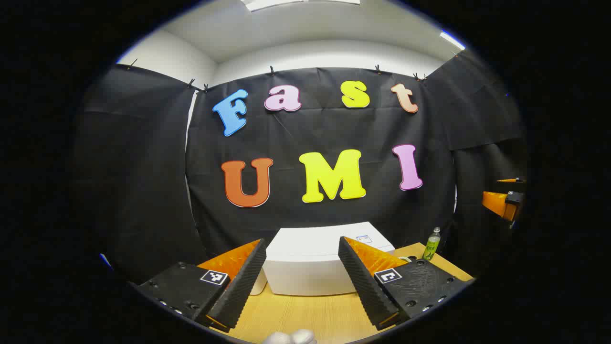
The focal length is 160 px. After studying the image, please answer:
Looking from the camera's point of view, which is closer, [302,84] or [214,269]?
[214,269]

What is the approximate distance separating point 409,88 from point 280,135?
1.019 meters

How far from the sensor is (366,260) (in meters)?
0.089

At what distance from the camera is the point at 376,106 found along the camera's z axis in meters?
0.800

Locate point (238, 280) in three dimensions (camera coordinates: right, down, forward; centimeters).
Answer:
(-4.1, 7.4, 6.5)

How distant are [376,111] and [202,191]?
3.849ft

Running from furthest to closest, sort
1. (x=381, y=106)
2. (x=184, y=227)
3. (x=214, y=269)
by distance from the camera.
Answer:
(x=381, y=106) → (x=184, y=227) → (x=214, y=269)

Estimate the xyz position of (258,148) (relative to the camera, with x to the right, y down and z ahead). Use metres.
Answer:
(-0.256, -0.159, 0.790)

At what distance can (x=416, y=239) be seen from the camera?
66.9 cm

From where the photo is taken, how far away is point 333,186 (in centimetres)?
77.8

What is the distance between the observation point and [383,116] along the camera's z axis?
0.783 meters

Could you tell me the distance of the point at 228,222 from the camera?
2.435ft

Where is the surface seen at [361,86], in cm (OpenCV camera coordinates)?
(37.0, -66.0, 80.4)

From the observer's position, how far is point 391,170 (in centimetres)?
74.2

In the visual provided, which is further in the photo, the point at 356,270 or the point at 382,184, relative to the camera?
the point at 382,184

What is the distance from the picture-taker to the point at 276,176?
0.777 meters

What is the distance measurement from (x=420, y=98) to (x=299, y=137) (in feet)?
3.101

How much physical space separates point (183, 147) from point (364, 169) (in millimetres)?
1066

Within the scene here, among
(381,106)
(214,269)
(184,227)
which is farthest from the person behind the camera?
(381,106)

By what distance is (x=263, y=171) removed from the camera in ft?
2.547

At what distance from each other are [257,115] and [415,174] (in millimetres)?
999

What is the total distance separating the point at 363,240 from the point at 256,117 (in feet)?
2.818
